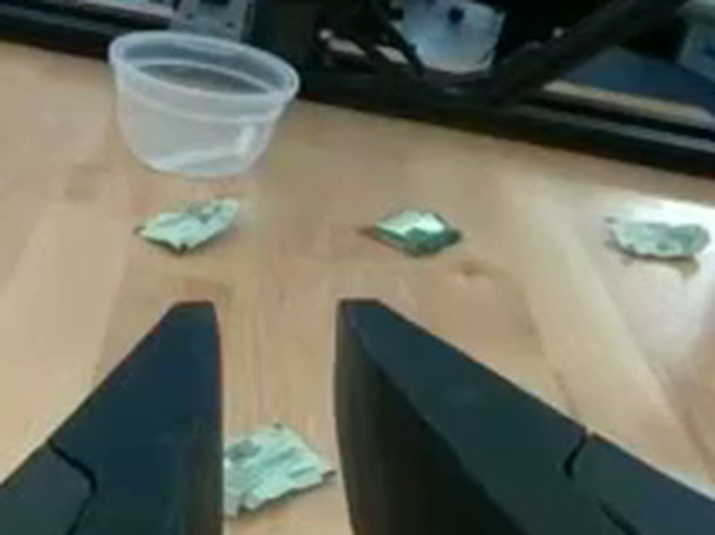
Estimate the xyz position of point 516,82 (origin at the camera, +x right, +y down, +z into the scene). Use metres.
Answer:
(0.103, -0.124, 0.752)

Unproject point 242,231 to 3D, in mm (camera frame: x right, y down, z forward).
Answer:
(-58, -18, 541)

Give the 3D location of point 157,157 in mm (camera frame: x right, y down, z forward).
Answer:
(-108, -59, 581)

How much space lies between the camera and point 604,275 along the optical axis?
593 mm

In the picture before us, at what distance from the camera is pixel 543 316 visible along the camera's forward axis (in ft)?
1.760

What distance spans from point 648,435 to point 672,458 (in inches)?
0.63

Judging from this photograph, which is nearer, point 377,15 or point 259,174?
point 259,174

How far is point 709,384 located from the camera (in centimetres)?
51.5

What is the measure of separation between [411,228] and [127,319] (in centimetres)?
18.5

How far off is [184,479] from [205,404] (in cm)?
1.3

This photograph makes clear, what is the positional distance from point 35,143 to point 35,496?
53.7 cm

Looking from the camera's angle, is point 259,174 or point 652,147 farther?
point 652,147

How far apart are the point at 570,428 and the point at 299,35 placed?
26.70 inches

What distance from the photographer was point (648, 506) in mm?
71

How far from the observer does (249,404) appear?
0.413 m

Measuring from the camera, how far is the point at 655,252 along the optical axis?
63.5 cm

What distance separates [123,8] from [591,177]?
34.6 centimetres

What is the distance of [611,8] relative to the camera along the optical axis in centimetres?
75.8

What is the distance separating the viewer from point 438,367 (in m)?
0.092

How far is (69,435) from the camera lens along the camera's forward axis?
3.01 inches
